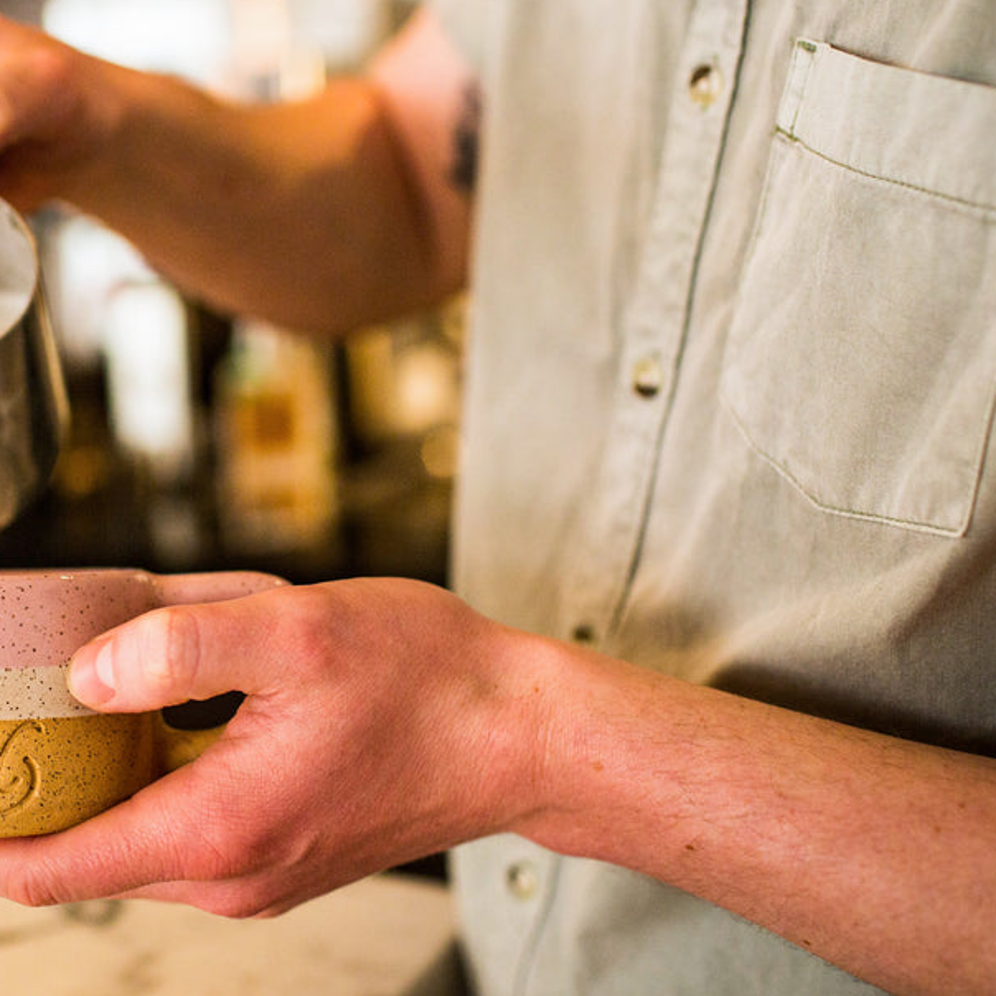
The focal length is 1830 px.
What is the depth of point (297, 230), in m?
0.732
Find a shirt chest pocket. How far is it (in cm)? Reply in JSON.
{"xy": [887, 284], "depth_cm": 49.8}
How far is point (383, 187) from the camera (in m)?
0.756
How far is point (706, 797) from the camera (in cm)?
48.6
